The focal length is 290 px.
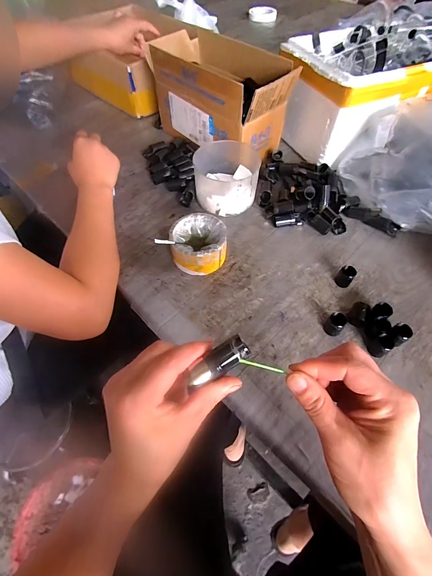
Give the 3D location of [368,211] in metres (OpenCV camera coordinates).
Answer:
(0.260, -0.130, 0.495)

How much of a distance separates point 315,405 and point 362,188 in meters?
0.437

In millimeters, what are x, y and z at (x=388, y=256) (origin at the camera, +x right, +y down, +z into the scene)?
(282, -52, 473)

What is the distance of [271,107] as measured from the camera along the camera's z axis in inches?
20.20

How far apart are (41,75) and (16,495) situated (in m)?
1.230

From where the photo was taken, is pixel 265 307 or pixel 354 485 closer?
pixel 354 485

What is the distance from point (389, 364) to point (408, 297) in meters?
0.118

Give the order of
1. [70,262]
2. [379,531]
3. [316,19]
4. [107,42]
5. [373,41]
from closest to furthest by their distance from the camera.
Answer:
[379,531] < [70,262] < [373,41] < [107,42] < [316,19]

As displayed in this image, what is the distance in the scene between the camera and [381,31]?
54.3 cm

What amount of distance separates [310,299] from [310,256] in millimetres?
82

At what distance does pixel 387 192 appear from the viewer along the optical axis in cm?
48.0

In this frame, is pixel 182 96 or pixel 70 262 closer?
pixel 70 262

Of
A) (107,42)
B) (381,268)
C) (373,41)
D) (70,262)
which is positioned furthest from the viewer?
(107,42)

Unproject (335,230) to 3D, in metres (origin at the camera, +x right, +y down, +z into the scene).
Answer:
(0.203, -0.098, 0.493)

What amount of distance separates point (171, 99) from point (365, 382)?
61.4 cm

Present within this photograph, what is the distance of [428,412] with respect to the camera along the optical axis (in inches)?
13.34

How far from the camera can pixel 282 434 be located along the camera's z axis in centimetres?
32.9

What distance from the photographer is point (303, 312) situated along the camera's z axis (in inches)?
16.45

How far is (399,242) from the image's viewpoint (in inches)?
19.40

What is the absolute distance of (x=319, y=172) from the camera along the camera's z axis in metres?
0.537

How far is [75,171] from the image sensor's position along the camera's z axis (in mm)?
481

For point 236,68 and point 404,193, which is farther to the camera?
point 236,68

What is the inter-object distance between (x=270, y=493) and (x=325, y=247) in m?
0.866
